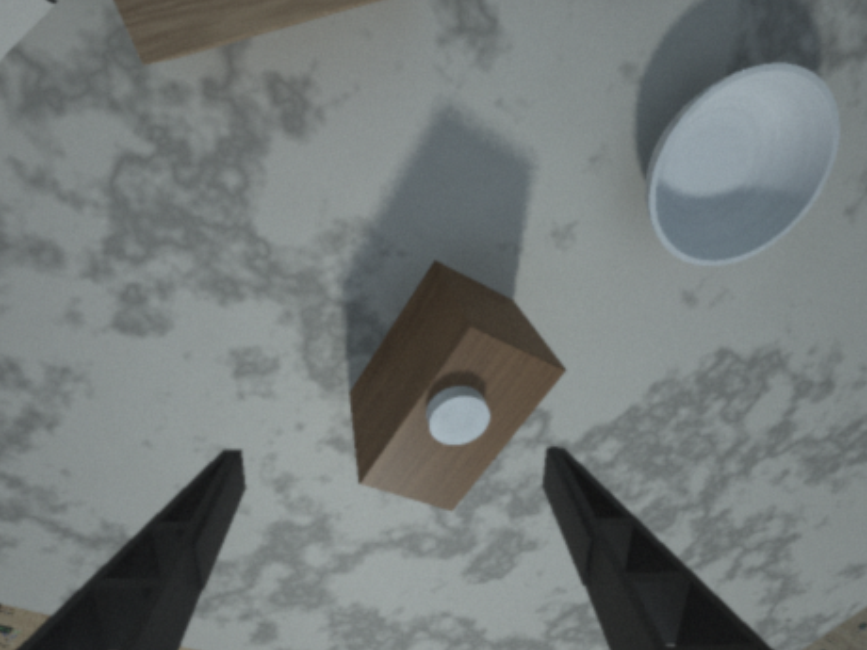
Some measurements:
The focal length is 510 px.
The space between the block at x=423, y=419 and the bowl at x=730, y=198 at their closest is 74 mm.
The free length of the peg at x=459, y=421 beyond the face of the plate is 7 mm.
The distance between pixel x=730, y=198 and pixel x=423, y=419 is 204 mm.
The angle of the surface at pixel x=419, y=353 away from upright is 0 degrees.
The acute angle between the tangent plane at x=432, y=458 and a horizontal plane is 0 degrees.
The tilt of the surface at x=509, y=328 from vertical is 0 degrees.
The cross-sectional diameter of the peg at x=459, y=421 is 27 mm.
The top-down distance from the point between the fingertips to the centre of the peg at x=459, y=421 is 68 mm.
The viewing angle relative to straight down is 33 degrees.
